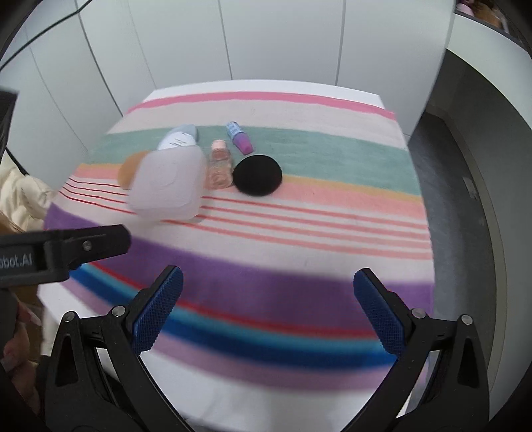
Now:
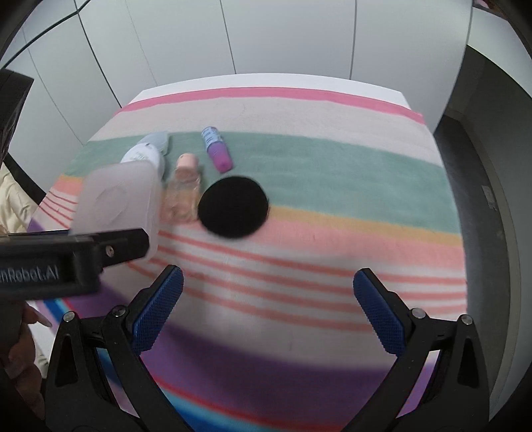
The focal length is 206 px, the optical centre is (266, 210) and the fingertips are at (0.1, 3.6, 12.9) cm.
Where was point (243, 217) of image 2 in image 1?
[266, 181]
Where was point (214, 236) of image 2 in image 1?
[246, 194]
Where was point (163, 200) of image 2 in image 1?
[206, 172]
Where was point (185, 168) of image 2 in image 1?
[221, 149]
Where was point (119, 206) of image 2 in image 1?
[177, 177]
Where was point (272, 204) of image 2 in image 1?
[283, 173]
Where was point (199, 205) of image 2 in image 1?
[233, 175]
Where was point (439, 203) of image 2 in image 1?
[403, 175]
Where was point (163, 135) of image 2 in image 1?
[191, 127]
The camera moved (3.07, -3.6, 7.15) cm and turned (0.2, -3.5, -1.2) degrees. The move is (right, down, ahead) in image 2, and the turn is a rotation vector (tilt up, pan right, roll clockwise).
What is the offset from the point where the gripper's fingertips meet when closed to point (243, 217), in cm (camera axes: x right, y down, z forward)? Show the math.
Match in image 1: (266, 181)
Lens distortion: small
Corrected for the turn = (266, 181) rotated by (-0.2, 3.5, 1.2) degrees = (279, 182)
Disparity in x = 279 − 243 = 36 px
Pixels from centre = 279 − 266 = 13 px
Depth = (focal length × move right − pixels from centre × move ahead) ÷ disparity = (206 × 3.07 − 13 × 7.15) ÷ 36 = (632.42 − 92.95) ÷ 36 = 539.47 ÷ 36 = 15.0 cm
Right of the camera = (x − centre x) × depth ÷ focal length = (243 − 266) × 15.0 ÷ 206 = -1.7 cm
Down from the camera = (y − centre y) × depth ÷ focal length = (217 − 210) × 15.0 ÷ 206 = 0.5 cm
From the fingertips = (right, down, depth) − fingertips = (-1.7, 0.5, 15.0) − (0.1, 3.6, 12.9) = (-1.8, -3.1, 2.1) cm
Between the fingers? no
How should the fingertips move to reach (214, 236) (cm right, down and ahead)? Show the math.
Match in image 1: (246, 194)
Lens distortion: small
Corrected for the turn = (246, 194) rotated by (-0.2, 3.5, 1.2) degrees = (259, 195)
Disparity in x = 259 − 214 = 45 px
Pixels from centre = 259 − 266 = -7 px
Depth = (focal length × move right − pixels from centre × move ahead) ÷ disparity = (206 × 3.07 − (-7) × 7.15) ÷ 45 = (632.42 − (-50.05)) ÷ 45 = 682.47 ÷ 45 = 15.2 cm
Right of the camera = (x − centre x) × depth ÷ focal length = (214 − 266) × 15.2 ÷ 206 = -3.8 cm
Down from the camera = (y − centre y) × depth ÷ focal length = (236 − 210) × 15.2 ÷ 206 = 1.9 cm
From the fingertips = (right, down, depth) − fingertips = (-3.8, 1.9, 15.2) − (0.1, 3.6, 12.9) = (-3.9, -1.7, 2.3) cm
Between the fingers? no
